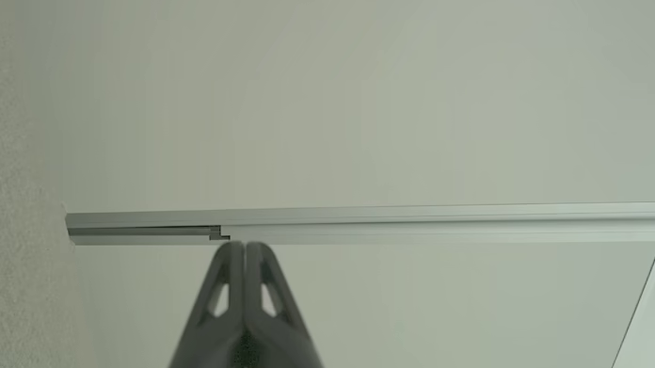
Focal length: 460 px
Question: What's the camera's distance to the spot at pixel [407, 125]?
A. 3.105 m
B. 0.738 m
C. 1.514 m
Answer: B

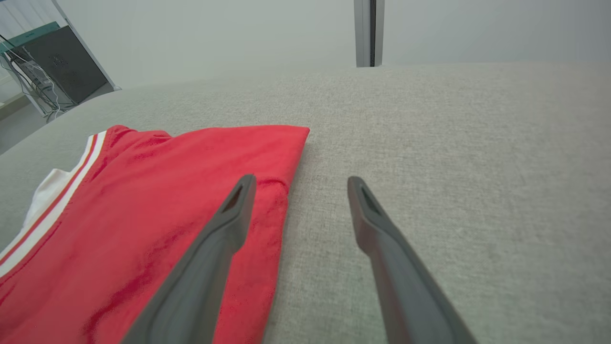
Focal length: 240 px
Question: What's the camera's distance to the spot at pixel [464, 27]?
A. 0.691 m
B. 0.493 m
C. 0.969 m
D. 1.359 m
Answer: B

